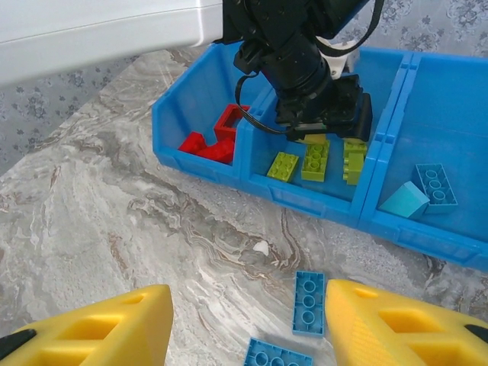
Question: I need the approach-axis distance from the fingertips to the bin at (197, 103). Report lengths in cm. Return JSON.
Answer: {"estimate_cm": 42.6}

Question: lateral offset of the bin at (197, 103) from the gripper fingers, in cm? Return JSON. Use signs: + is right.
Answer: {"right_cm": -7.8}

